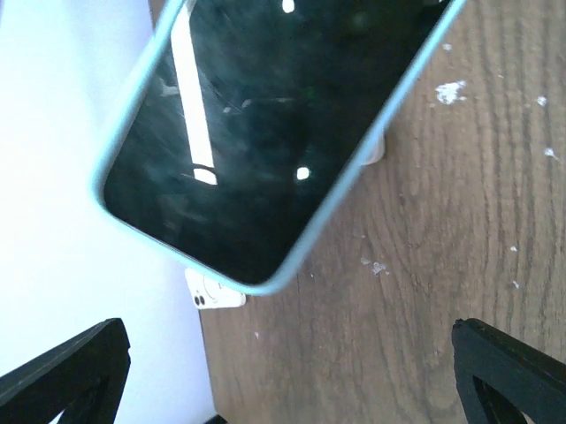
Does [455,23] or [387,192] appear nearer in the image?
[455,23]

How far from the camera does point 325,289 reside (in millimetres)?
384

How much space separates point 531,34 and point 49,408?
0.947 ft

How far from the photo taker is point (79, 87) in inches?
20.08

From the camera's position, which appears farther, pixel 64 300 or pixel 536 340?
pixel 64 300

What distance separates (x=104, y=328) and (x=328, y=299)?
31.9 centimetres

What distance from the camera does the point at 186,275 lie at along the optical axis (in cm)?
60.4

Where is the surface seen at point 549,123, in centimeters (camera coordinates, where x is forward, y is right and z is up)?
(21.5, 16.5, 5.8)

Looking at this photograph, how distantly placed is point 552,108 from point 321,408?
0.396 metres

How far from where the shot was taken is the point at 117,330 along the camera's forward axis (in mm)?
90

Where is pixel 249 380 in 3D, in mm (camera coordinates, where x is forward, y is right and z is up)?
(541, -58, -260)

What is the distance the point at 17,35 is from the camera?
0.459m

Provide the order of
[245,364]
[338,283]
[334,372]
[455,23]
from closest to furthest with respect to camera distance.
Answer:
1. [455,23]
2. [338,283]
3. [334,372]
4. [245,364]

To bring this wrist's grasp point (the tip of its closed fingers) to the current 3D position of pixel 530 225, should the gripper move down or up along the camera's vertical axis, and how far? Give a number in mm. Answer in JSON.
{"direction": "up", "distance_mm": 27}

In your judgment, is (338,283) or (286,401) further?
(286,401)

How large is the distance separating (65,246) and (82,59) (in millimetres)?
280

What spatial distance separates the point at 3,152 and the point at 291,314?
433 mm

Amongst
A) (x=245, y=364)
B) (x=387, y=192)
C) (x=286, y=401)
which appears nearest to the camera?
(x=387, y=192)

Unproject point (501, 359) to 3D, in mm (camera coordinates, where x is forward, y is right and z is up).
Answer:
(73, 46, -31)

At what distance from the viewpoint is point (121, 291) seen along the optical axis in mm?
561

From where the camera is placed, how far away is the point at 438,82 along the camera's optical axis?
25.8 centimetres

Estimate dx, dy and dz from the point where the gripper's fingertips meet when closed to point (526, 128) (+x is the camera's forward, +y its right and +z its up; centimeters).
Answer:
(12.9, 15.6, 9.1)

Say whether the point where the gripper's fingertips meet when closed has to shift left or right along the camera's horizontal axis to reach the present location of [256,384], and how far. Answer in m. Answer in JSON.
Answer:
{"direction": "left", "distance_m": 0.046}

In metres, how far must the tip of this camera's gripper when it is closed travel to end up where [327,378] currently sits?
0.357

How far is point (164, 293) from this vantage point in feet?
2.010

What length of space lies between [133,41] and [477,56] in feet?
1.747

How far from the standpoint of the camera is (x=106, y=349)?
85 mm
